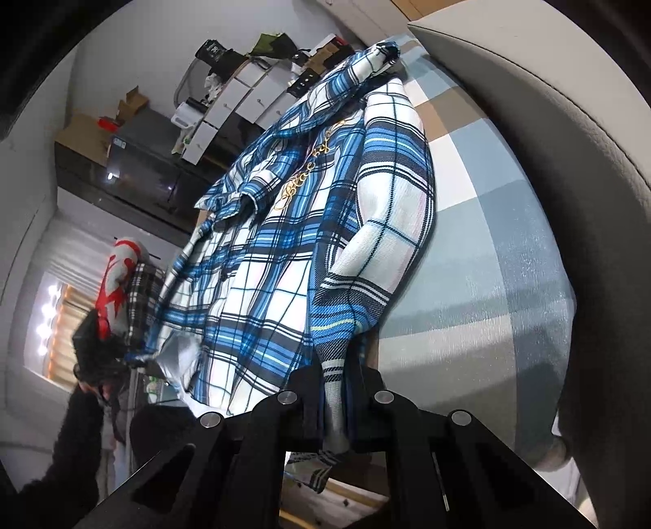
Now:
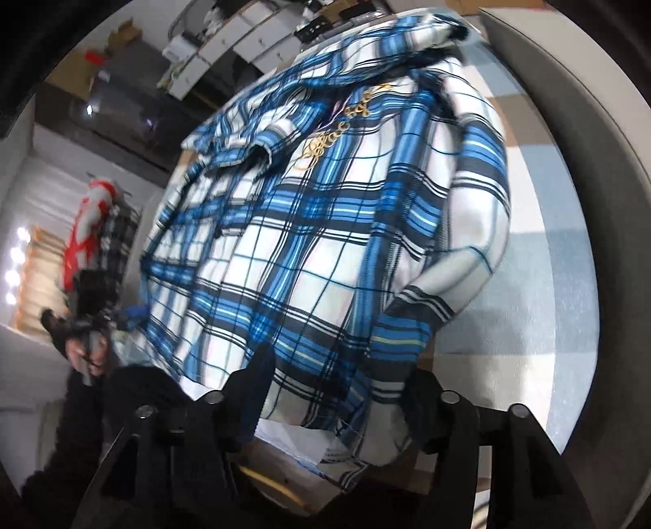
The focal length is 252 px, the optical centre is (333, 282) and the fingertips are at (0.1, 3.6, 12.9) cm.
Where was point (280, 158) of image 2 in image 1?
[265, 203]
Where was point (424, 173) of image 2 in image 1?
[355, 183]
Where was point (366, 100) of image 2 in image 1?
[327, 139]
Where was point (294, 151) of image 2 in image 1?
[276, 196]
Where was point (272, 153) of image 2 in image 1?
[256, 200]
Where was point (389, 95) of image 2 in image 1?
[341, 129]
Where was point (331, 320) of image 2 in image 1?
[296, 327]
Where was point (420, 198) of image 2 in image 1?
[354, 204]
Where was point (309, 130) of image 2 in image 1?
[287, 175]
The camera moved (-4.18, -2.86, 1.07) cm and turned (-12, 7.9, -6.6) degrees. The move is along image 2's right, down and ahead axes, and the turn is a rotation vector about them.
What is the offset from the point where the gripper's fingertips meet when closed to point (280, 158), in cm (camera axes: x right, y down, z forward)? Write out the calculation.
Same point in image 1: (265, 203)
Lens distortion: large, but it mostly cancels out here
Corrected for the turn = (265, 203) rotated by (12, -7.9, 6.6) degrees = (231, 123)
Parallax in x = 231 - 280 = -49 px
Pixels from centre = 231 - 333 = -102 px
Depth = (focal length · move right - pixels from centre · move ahead) / parallax = (252 · (-4.18) - (-102) · 1.07) / (-49) = (-1053.36 - (-109.14)) / (-49) = -944.22 / (-49) = 19.3 cm
Right of the camera ≈ -4.5 cm
Down from the camera ≈ -10.7 cm
Offset = (right, down, depth) - fingertips = (-4.5, -10.7, 19.3) - (0.1, 3.6, 12.9) = (-4.6, -14.3, 6.4) cm
Between the fingers? no
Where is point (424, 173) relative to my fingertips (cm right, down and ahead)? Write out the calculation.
Same point in image 1: (355, 183)
Lens distortion: too large to triangulate
Depth by eye ≈ 11.5 cm
Right of the camera ≈ 4.7 cm
Down from the camera ≈ -5.6 cm
Offset = (right, down, depth) - fingertips = (4.7, -5.6, 11.5) - (0.1, 3.6, 12.9) = (4.6, -9.2, -1.4) cm
Between the fingers? no
